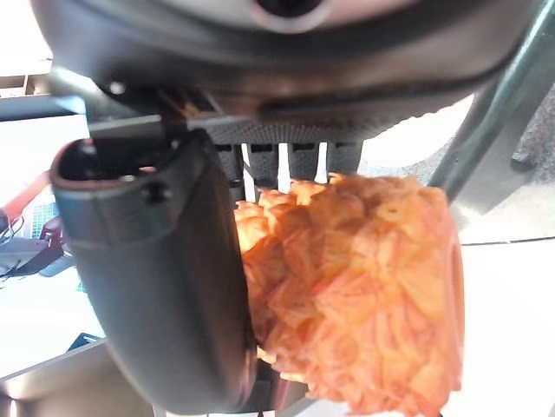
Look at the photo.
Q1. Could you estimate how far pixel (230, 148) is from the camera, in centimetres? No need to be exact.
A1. approximately 11 centimetres

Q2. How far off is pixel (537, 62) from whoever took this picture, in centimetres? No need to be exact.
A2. approximately 19 centimetres

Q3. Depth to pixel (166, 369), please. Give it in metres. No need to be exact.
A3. approximately 0.06 metres

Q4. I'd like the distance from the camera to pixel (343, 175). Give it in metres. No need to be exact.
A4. approximately 0.10 metres

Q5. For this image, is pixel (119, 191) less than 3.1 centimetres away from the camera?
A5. no

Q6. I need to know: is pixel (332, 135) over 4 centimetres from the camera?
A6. yes

